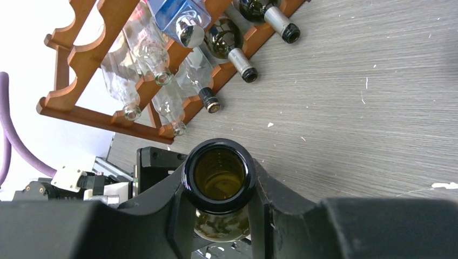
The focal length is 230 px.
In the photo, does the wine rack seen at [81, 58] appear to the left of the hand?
yes
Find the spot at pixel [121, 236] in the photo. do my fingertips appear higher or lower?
higher
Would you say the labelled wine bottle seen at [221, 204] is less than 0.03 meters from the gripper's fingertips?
no
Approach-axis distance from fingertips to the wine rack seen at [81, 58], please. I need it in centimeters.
21.8
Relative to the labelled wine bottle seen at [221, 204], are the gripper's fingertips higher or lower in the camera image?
higher
